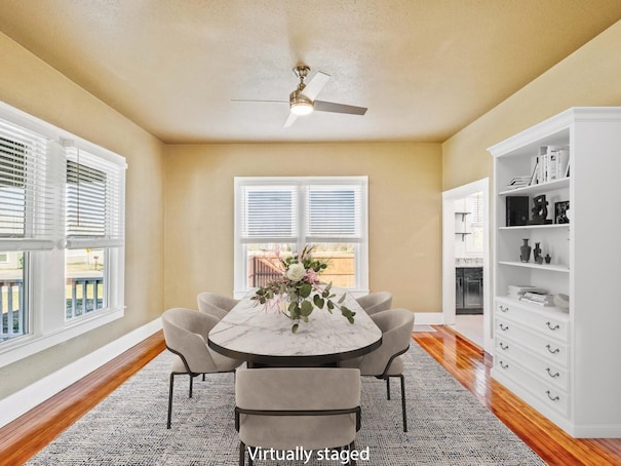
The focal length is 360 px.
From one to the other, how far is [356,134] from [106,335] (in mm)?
3929

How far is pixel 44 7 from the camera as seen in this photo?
2.20 m

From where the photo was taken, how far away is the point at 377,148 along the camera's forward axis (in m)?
5.52

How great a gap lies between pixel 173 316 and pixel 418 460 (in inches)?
75.4

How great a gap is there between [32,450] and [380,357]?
2.27 m

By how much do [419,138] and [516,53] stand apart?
2.42 metres

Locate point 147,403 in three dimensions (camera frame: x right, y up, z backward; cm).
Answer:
(-129, -135, -286)

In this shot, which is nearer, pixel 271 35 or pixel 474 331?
pixel 271 35

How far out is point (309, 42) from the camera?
2.60 metres

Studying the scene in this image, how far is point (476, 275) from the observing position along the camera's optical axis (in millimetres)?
6052

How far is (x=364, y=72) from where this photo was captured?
10.2 ft

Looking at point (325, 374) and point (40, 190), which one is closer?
point (325, 374)

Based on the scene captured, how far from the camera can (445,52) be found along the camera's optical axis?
2.80 metres

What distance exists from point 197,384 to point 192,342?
3.34 feet

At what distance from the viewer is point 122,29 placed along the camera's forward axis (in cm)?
243

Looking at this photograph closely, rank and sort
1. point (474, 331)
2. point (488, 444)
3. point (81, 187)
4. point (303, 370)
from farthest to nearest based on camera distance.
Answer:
point (474, 331)
point (81, 187)
point (488, 444)
point (303, 370)

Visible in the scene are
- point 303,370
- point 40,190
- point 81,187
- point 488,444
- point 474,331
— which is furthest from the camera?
point 474,331

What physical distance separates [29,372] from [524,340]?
3911mm

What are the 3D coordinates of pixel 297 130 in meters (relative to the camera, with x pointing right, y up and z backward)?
(-0.18, 1.36, -4.85)

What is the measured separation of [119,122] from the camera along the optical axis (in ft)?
13.7

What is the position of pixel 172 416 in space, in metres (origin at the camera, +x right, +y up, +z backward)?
(-1.01, -1.34, -2.66)

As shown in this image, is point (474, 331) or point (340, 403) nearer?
point (340, 403)

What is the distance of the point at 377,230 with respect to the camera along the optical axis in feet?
18.1
